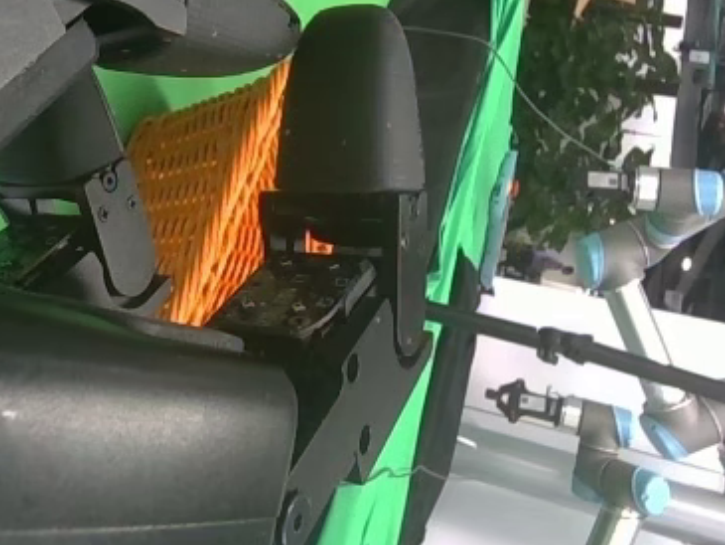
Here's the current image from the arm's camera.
Give an estimate of the distance between pixel 513,524 and pixel 660,38. (in feet)

10.9

Give an estimate of the distance between pixel 509,472 and pixel 642,243. (in feet)

1.8

Give an estimate of the distance between pixel 604,526 and pixel 600,239. (in feet)

1.8

Depth of pixel 712,327 from the viewer (feet)?

6.3

